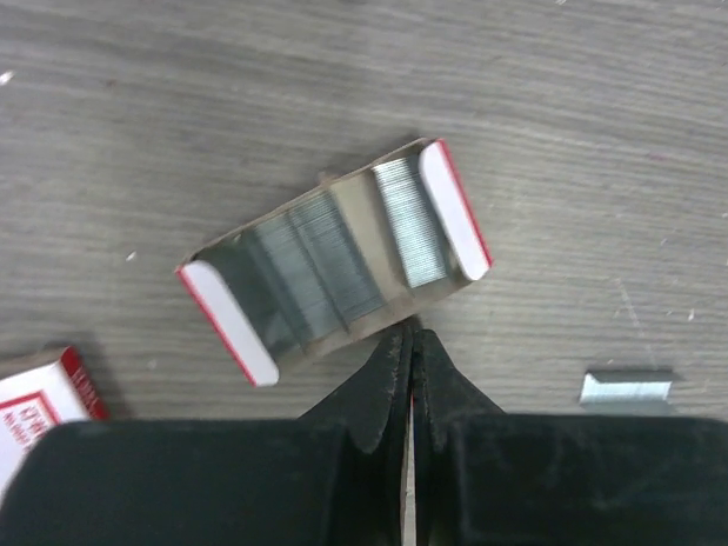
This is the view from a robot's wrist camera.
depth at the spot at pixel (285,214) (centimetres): 13
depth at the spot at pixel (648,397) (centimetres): 17
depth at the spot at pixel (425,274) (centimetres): 14
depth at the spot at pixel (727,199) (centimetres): 15
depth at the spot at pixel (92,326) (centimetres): 14
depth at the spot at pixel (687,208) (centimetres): 15
